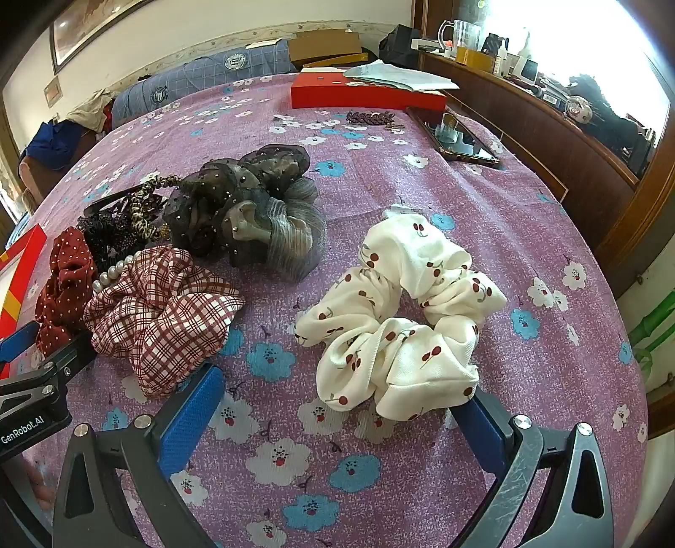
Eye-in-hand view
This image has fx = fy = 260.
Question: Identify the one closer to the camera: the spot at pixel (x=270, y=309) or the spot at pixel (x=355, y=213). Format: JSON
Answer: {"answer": "spot at pixel (x=270, y=309)"}

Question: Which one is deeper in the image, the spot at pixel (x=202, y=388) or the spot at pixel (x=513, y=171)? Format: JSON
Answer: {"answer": "spot at pixel (x=513, y=171)"}

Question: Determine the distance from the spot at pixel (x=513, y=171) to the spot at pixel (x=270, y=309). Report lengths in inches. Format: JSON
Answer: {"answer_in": 10.7}

